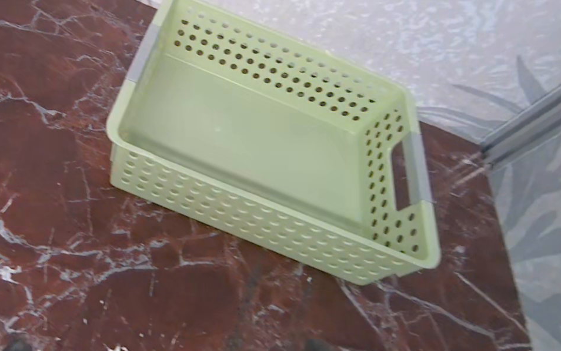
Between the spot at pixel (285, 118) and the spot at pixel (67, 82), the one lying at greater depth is the spot at pixel (285, 118).
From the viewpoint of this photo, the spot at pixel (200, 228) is 15 inches away.
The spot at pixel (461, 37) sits 23 inches from the camera.
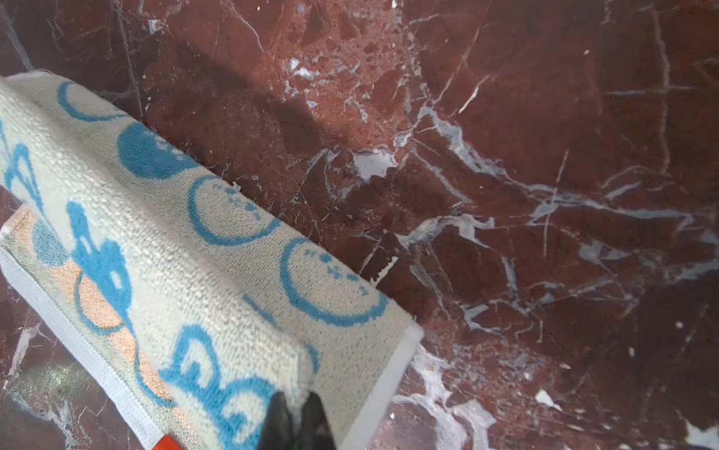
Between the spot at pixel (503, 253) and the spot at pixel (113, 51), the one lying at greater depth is the spot at pixel (113, 51).
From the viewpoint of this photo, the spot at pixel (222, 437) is 4 inches away.
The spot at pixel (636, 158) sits 7 inches from the camera.
